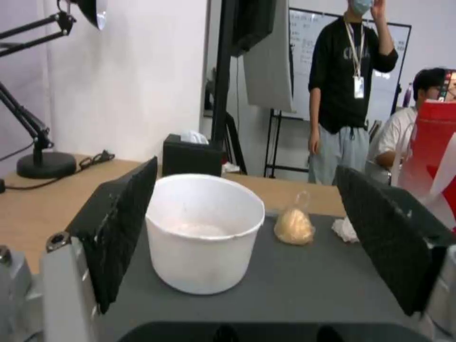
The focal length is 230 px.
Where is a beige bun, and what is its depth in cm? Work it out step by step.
Location: (295, 225)
Endpoints: (274, 226), (313, 226)
Size in pixels = 313 − 274 = 39 px
True size ≈ 8.8 cm
Distance = focal length × true size ÷ size in pixels = 230 × 8.8 ÷ 39 = 51.9 cm
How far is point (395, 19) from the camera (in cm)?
283.0
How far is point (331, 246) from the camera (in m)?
0.54
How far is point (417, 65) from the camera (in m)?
2.95
